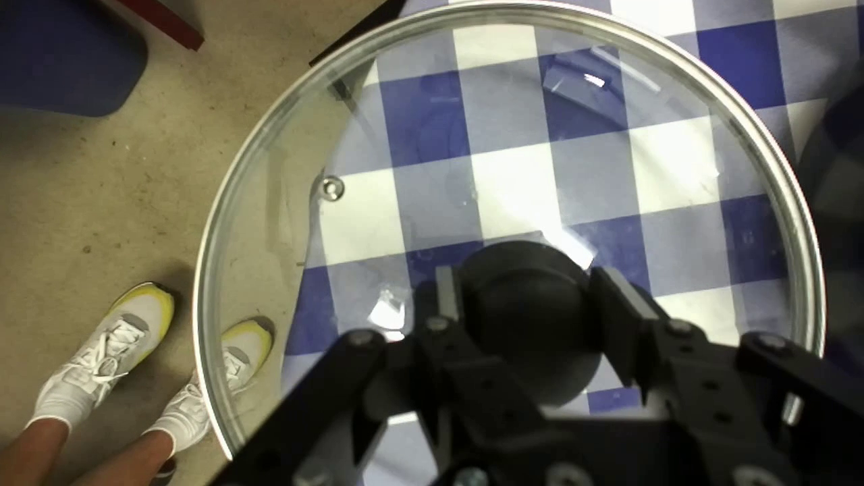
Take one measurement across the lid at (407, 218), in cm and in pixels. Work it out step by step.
Actual span ~ 23.2 cm
Endpoints: (200, 255), (781, 153)
Apparent span = sqrt((781 - 200)**2 + (255 - 153)**2) = 590 px
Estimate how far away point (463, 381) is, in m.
0.098
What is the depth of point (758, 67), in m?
0.248
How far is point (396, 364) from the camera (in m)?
0.117
